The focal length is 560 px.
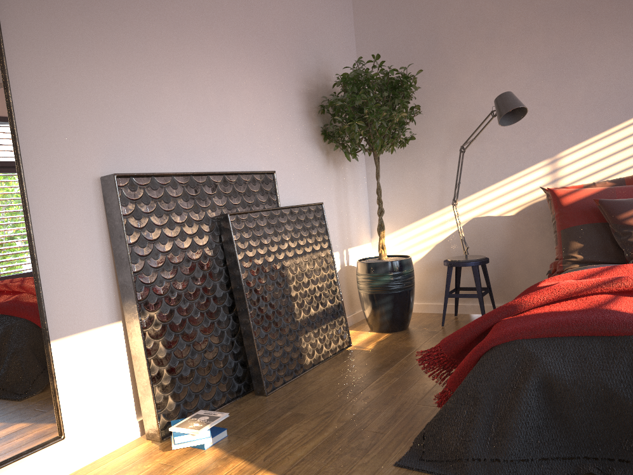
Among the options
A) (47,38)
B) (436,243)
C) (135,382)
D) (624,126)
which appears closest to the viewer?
(47,38)

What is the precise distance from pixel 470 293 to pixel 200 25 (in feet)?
9.30

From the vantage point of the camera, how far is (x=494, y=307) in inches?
169

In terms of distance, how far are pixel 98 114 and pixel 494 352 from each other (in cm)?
200

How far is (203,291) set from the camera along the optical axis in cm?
292

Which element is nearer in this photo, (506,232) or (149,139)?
(149,139)

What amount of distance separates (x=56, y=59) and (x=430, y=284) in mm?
3282

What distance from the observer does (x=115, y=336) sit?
2571 millimetres

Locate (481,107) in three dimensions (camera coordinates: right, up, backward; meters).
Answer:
(1.26, 0.99, -4.34)

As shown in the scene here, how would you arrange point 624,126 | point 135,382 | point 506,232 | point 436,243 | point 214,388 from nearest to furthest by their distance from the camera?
1. point 135,382
2. point 214,388
3. point 624,126
4. point 506,232
5. point 436,243

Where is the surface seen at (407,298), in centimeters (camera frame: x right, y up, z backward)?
(68, -45, -414)

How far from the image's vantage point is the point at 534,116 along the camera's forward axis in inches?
163

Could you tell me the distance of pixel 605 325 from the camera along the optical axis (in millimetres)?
2024

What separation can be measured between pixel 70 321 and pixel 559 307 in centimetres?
204

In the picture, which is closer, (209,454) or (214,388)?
(209,454)

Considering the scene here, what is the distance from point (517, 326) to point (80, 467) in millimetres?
1923

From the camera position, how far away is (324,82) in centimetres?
433

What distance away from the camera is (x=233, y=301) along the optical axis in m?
3.11

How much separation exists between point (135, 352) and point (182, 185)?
86 centimetres

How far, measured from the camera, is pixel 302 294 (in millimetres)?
3515

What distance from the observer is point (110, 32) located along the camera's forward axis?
8.68ft

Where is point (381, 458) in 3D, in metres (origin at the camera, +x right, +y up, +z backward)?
(0.26, -0.88, -2.21)

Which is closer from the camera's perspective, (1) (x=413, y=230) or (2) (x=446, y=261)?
(2) (x=446, y=261)
